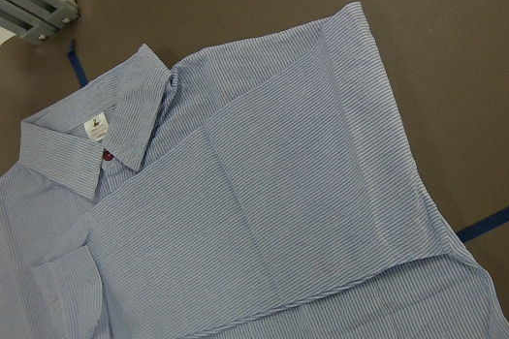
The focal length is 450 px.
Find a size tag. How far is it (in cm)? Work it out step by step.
Pixel: (95, 126)
Opposite edges: (86, 133), (107, 123)
Size in the image = √((107 − 86)² + (133 − 123)²) = 23 px
Actual size ≈ 2.5 cm
Depth = focal length × actual size ÷ size in the image = 450 × 2.5 ÷ 23 = 48.9 cm
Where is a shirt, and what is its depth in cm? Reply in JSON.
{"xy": [278, 270], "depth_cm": 37.6}
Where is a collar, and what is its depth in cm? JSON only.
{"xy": [132, 87], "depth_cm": 43.4}
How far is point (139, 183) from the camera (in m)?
0.426
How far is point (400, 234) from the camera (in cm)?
34.7
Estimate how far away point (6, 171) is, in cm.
47.4
